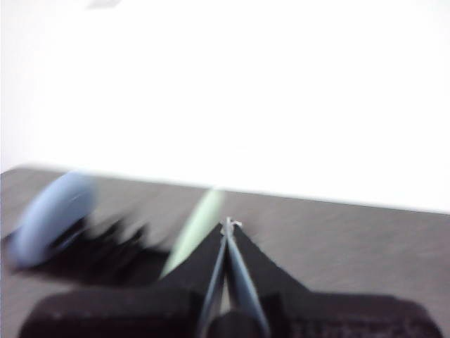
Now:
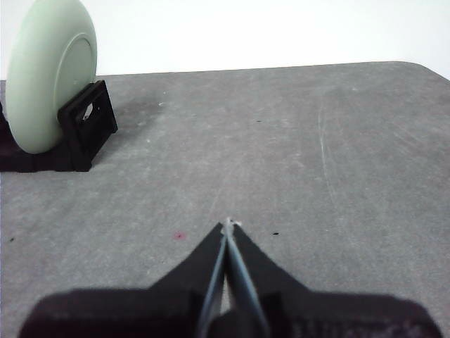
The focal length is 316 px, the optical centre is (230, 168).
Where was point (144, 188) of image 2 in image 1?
out of view
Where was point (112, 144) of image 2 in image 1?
hidden
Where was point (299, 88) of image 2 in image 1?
[379, 239]
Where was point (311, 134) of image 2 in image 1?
hidden
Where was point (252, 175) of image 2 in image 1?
out of view
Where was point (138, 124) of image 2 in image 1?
hidden
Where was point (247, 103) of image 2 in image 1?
[330, 250]
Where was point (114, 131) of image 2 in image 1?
hidden
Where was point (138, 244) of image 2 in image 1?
out of view
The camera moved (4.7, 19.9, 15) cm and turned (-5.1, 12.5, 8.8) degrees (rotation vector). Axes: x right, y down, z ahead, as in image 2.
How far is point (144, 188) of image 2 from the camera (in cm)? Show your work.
Match in image 1: out of view, so can't triangulate
Depth ≈ 35.6 cm
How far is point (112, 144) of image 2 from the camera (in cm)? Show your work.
Match in image 1: hidden, so can't triangulate
Depth ≈ 44.6 cm
